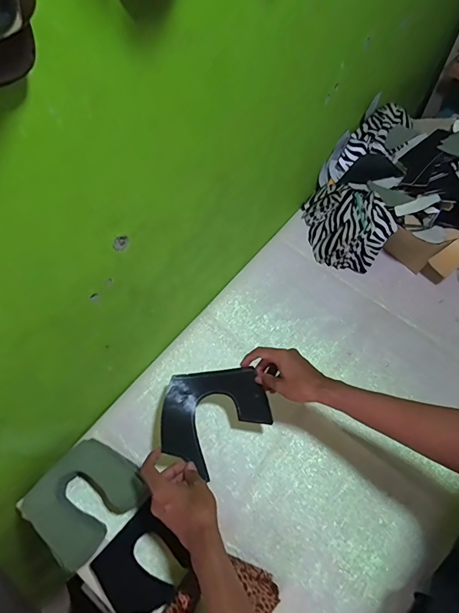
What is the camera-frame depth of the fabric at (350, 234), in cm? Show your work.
Edge pixels: (303, 218), (398, 219)
True span across the view ≈ 20.6 cm
Apparent span = sqrt((398 - 303)^2 + (219 - 218)^2) = 95 px
Focal length ≈ 390 px
Depth = focal length * true span / apparent span = 390 * 20.6 / 95 = 84.6 cm
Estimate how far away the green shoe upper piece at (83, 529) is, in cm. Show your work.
Edge pixels: (134, 463), (50, 551)
True span across the view ≈ 19.1 cm
Apparent span = sqrt((134 - 50)^2 + (551 - 463)^2) = 122 px
Depth = focal length * true span / apparent span = 390 * 19.1 / 122 = 61.1 cm
